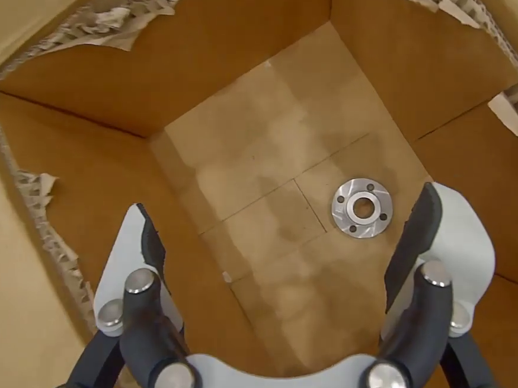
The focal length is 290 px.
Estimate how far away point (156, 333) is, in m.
0.07
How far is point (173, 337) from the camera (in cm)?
6.8
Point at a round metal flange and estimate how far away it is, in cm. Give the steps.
Location: (361, 189)
Opposite edges: (331, 208), (392, 208)
Size in pixels = 392 − 331 = 61 px
Actual size ≈ 5.5 cm
Depth = focal length × actual size / size in pixels = 290 × 5.5 / 61 = 26.1 cm
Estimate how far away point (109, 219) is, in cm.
18.5
